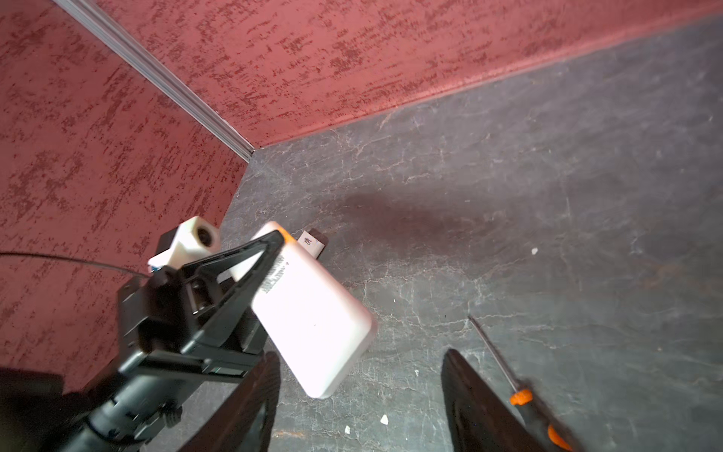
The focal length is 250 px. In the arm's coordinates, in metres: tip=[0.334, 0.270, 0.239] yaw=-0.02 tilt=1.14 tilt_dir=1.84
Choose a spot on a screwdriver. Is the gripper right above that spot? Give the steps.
Screwdriver: at (538, 424)
Where the gripper would land: (471, 385)
Offset right in the image: about 0.050 m
Offset up in the image: about -0.027 m
Image right, in the arm's axes = (cos(yaw), sin(yaw)) = (cos(-0.02), sin(-0.02)) = (1.000, -0.020)
Image up, in the arm's axes = (-sin(yaw), cos(yaw)) = (0.020, 1.000)
Move = offset right * image right + offset up * image up = 0.050 * (1.000, -0.020) + (-0.027) * (0.020, 1.000) = (0.049, -0.028) m
Target = tip + move = (0.334, 0.270) + (0.049, -0.028) = (0.383, 0.242) m
Length of the move = sqrt(0.049^2 + (-0.028)^2) = 0.056 m
Lined up (within 0.02 m)? 0.056 >= 0.02, so no
